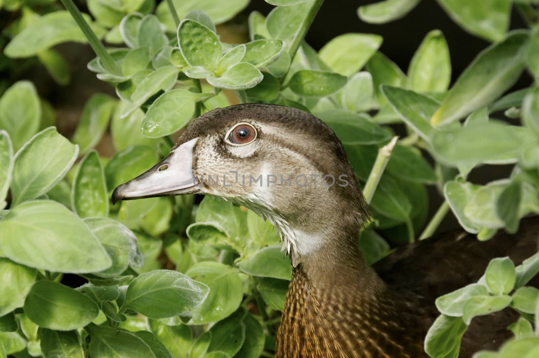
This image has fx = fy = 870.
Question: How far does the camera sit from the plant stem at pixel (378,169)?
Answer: 34.9 centimeters

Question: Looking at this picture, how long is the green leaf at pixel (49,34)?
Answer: 4.8 centimeters

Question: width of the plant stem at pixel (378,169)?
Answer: 0.5 centimeters

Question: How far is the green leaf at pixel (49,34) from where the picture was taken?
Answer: 40.3 centimeters

